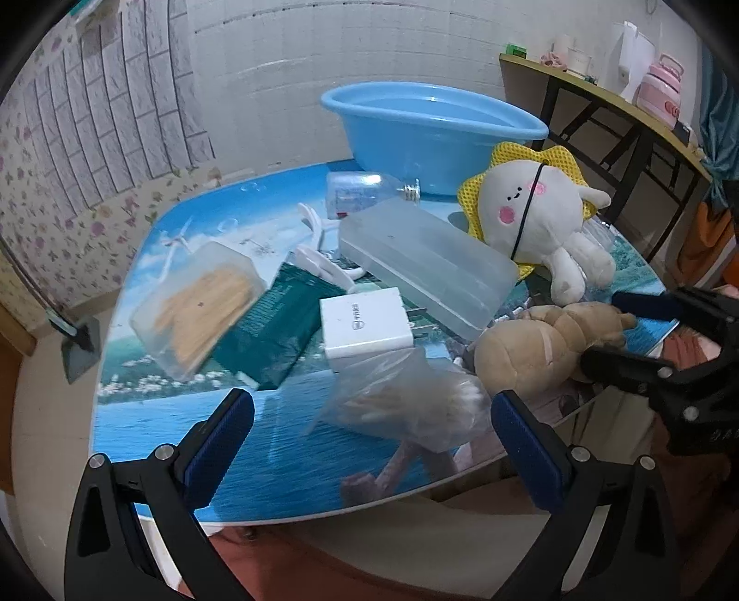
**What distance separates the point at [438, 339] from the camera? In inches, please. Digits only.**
6.6

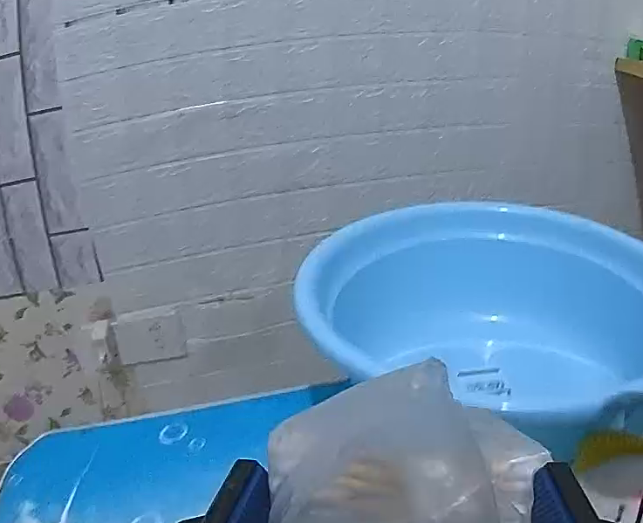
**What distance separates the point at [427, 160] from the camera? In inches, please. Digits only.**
32.6

